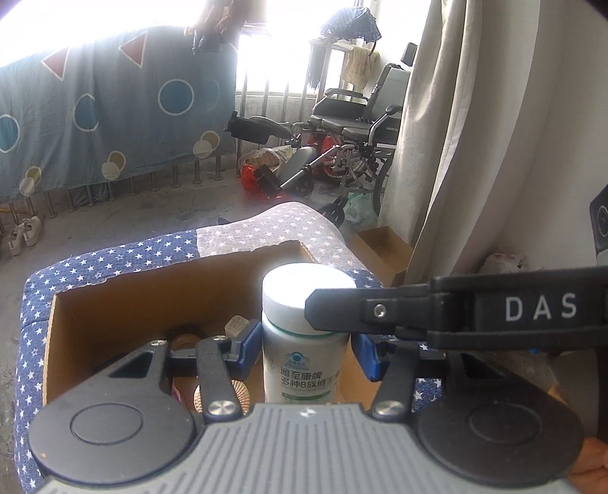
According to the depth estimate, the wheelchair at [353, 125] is 4.5 ft from the camera.
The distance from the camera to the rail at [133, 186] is 5.0 ft.
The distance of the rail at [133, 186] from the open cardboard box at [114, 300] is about 5.4 ft.
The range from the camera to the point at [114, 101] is 3.6 ft.
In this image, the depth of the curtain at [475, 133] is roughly 2.6 ft.
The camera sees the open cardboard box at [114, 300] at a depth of 0.9 ft.
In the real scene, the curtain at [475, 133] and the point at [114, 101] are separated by 5.7 ft, point to point.
